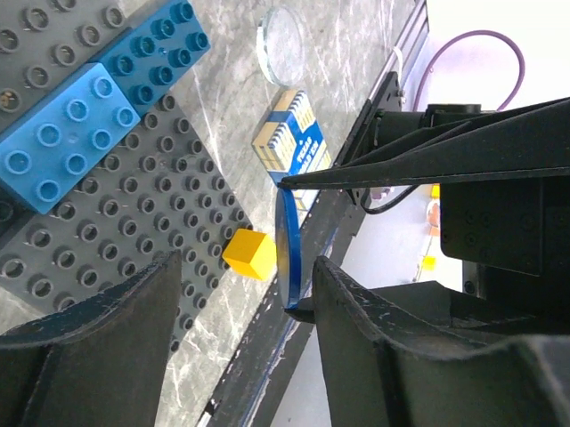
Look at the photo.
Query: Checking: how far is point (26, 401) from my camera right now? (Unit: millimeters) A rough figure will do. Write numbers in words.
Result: Fifty-three millimetres
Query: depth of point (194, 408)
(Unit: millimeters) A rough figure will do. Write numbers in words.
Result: Three hundred one millimetres
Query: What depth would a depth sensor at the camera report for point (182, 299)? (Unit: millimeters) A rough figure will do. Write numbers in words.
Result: Two hundred forty millimetres
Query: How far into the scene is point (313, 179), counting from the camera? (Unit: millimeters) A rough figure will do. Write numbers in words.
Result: One hundred forty-four millimetres
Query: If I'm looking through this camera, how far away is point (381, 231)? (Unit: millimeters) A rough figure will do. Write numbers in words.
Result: Six hundred twenty-seven millimetres
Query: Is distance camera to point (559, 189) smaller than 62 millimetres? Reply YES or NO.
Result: NO
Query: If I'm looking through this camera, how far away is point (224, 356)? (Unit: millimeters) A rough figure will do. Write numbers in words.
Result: Three hundred twenty-four millimetres
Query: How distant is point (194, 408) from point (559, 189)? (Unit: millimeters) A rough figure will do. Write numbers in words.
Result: Two hundred eighty-six millimetres
